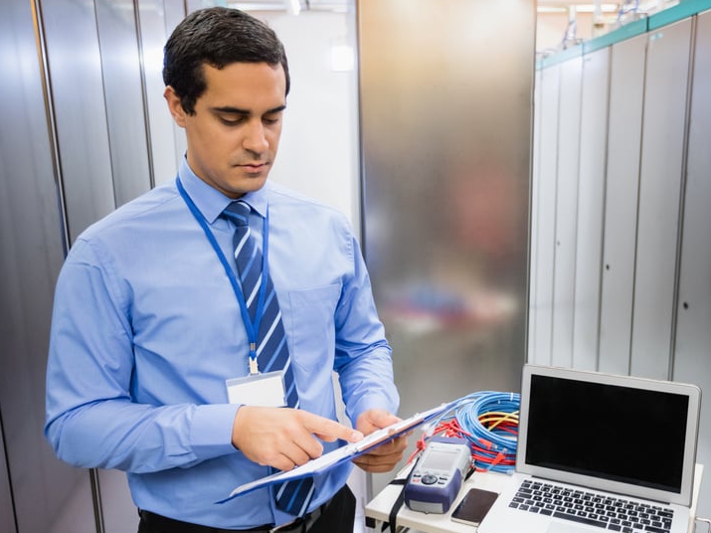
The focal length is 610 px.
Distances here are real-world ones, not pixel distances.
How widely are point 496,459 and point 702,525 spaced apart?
1342 mm

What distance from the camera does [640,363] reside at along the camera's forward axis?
9.64 feet

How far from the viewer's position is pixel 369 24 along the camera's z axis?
2218mm

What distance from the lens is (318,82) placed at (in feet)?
19.4

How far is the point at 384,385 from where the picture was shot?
4.51ft

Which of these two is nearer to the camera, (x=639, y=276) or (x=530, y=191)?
(x=530, y=191)

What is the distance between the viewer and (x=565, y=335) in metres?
4.01

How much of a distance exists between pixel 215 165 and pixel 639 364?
254cm

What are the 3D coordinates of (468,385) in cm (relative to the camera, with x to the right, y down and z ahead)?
(47, 49, 249)

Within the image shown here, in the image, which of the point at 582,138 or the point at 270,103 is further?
the point at 582,138

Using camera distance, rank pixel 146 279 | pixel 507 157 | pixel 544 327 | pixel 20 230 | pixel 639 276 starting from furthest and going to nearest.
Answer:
pixel 544 327 > pixel 639 276 > pixel 507 157 > pixel 20 230 > pixel 146 279

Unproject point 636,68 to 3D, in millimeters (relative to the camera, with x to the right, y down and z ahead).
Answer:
(1404, -989, 2975)

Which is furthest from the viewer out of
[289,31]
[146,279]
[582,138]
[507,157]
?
[289,31]

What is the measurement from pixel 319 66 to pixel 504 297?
4.08m

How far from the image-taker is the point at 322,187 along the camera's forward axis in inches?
238

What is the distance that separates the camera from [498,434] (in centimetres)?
189

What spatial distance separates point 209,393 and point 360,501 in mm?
2352

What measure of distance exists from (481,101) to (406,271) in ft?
2.31

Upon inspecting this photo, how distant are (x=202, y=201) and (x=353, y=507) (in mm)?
780

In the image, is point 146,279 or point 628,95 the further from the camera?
point 628,95

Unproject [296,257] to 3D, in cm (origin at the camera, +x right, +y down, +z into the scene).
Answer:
(-12, -2, 132)

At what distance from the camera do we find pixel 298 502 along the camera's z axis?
1198 mm

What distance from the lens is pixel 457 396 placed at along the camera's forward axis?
97.2 inches
